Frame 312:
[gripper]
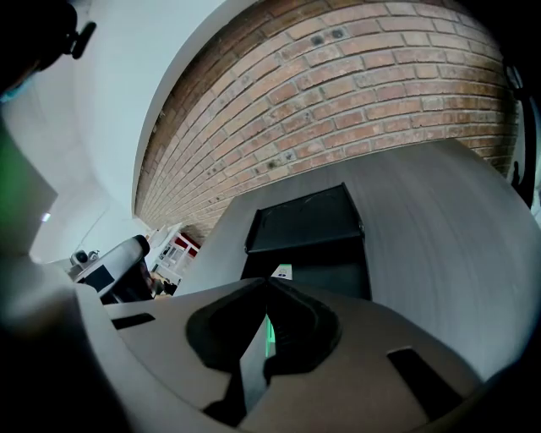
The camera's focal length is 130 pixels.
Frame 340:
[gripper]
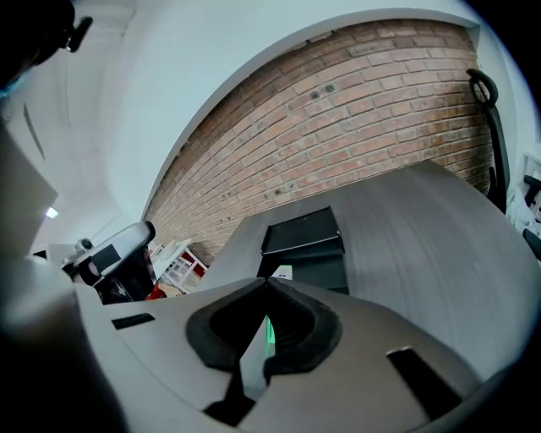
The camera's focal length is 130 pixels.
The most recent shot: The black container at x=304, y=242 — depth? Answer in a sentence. The black container at x=304, y=242 lies at roughly 34.2 centimetres from the camera.
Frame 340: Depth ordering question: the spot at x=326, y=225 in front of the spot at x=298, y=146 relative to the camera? yes
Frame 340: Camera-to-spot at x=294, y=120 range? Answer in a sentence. Along the camera's viewing axis, the spot at x=294, y=120 is 48.0 centimetres out.
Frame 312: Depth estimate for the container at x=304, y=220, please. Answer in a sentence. The camera sees the container at x=304, y=220 at a depth of 26.0 centimetres.
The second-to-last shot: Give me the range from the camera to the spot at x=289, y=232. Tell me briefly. The spot at x=289, y=232 sits 26.2 centimetres from the camera.
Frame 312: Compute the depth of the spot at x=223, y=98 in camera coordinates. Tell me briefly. The depth of the spot at x=223, y=98 is 39.1 centimetres.
